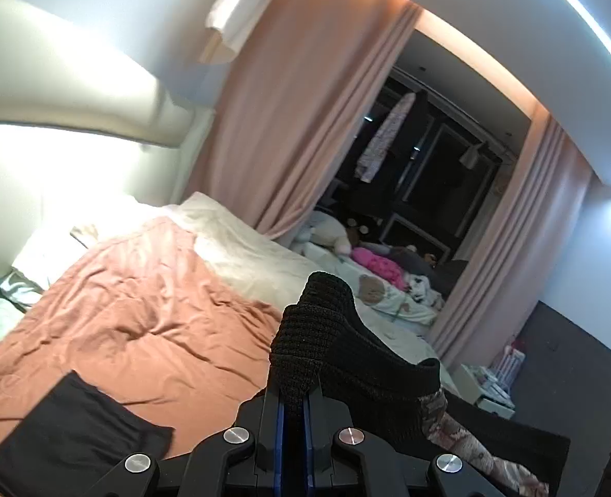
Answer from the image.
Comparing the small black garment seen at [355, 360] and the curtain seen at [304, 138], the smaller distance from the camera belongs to the small black garment.
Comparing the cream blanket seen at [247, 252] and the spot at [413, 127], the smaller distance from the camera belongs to the cream blanket seen at [247, 252].
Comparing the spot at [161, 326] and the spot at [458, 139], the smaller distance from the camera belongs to the spot at [161, 326].
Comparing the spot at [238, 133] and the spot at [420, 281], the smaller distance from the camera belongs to the spot at [238, 133].
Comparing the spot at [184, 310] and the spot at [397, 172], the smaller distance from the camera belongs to the spot at [184, 310].
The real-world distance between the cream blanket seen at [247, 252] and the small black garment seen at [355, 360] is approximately 1.27 metres.
